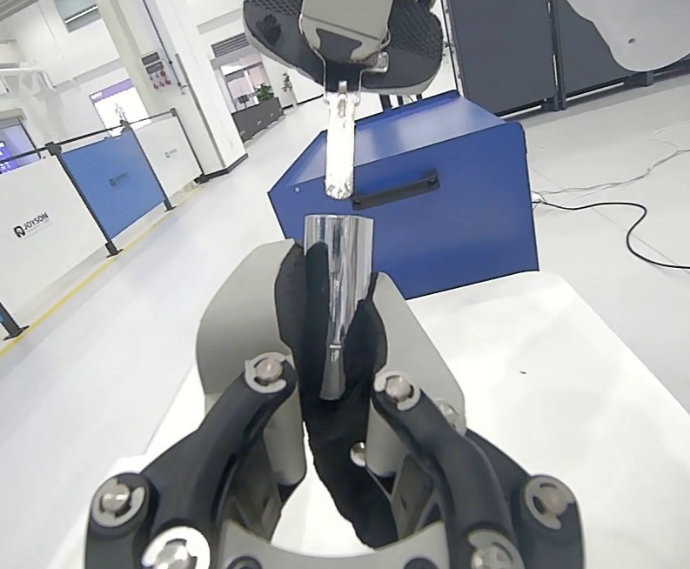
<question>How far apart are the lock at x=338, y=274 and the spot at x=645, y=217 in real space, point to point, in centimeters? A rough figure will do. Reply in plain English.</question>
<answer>From the lock at x=338, y=274 to the spot at x=645, y=217 it is 222 cm.</answer>
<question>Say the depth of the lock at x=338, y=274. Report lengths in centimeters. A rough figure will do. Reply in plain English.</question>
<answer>Measured from the camera, the lock at x=338, y=274 is 12 cm away.</answer>
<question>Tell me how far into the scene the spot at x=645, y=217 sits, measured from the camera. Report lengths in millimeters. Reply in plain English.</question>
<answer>The spot at x=645, y=217 lies at roughly 1851 mm from the camera.</answer>
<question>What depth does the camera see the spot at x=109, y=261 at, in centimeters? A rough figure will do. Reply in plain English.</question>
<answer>The estimated depth of the spot at x=109, y=261 from the camera is 423 cm.</answer>
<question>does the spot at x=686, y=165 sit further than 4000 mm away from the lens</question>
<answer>no</answer>
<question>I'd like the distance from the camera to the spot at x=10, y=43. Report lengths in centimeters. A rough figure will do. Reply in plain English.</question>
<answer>From the lens, the spot at x=10, y=43 is about 525 cm away.</answer>
